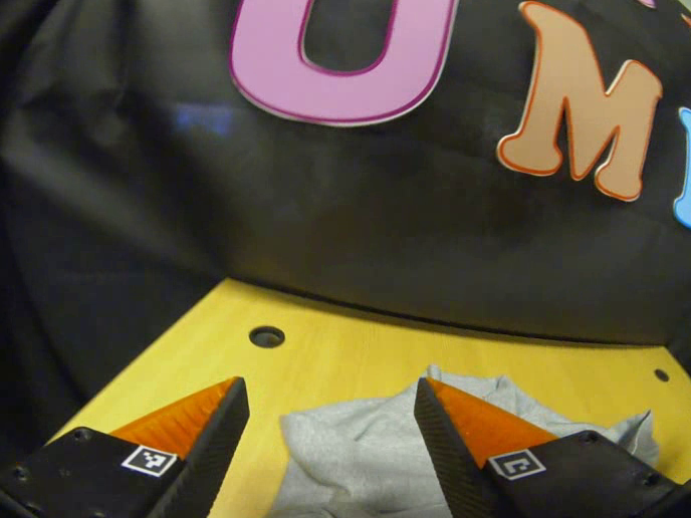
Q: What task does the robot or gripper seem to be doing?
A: Handling a piece of cloth, perhaps folding it
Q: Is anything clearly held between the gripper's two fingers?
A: No, nothing is clearly held
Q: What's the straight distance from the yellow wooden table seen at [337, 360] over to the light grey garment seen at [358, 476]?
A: Roughly 209 mm.
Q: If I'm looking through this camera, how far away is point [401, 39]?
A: Roughly 265 mm.
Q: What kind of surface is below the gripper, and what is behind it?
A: It is a yellow wooden table with a black sheet behind it that has colourful letters on it.
